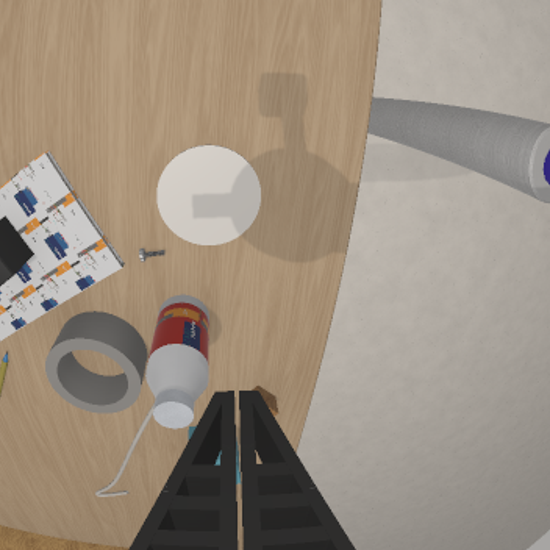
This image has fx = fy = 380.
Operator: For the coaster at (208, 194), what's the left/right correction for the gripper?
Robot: 2.1 centimetres to the left.
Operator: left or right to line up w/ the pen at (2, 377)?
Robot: Left.
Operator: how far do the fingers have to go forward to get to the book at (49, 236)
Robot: 24.7 centimetres.
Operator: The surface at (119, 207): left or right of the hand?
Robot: Left.
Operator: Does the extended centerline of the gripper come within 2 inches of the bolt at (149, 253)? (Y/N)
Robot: N.
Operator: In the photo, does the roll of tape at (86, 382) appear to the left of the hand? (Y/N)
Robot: Y.
